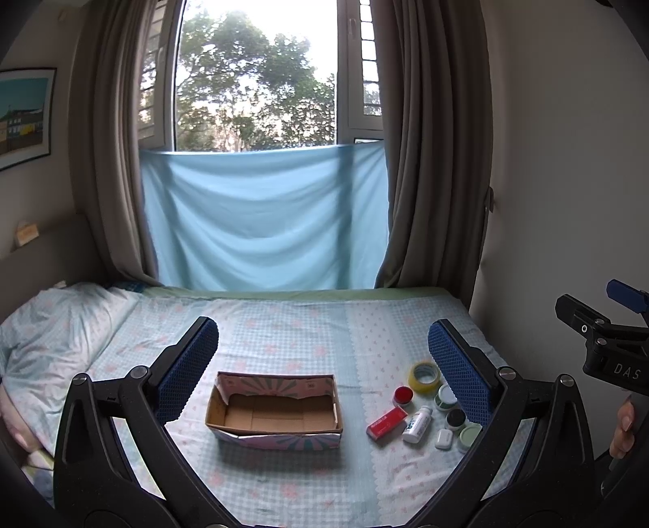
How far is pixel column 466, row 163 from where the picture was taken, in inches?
Around 35.4 in.
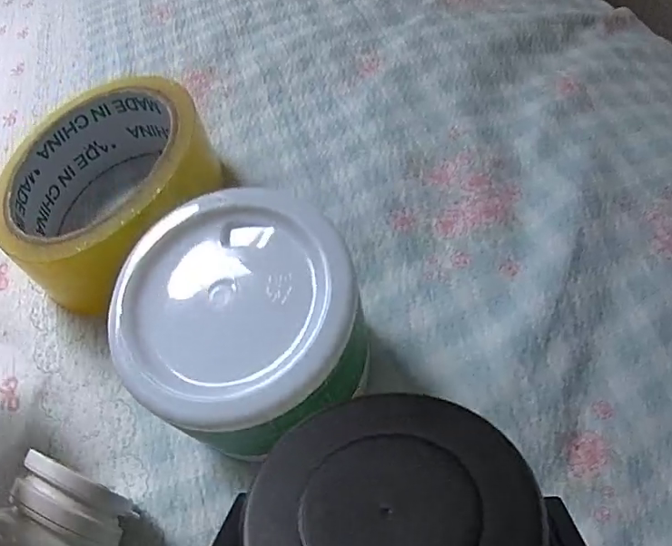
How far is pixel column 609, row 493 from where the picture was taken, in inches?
Around 5.6 in.
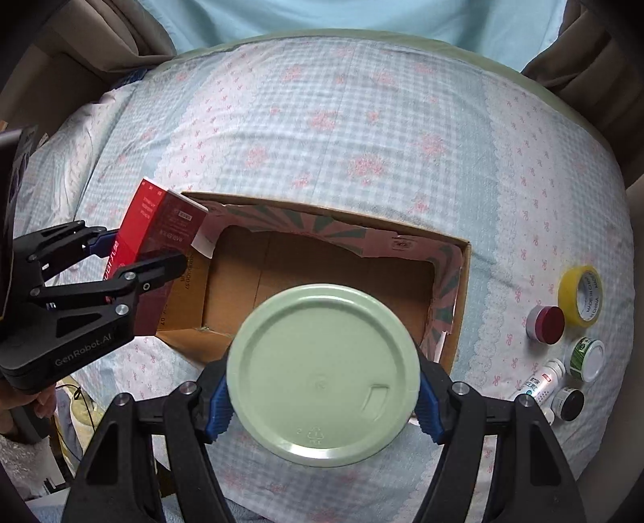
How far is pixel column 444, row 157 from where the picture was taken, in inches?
Around 11.6 in.
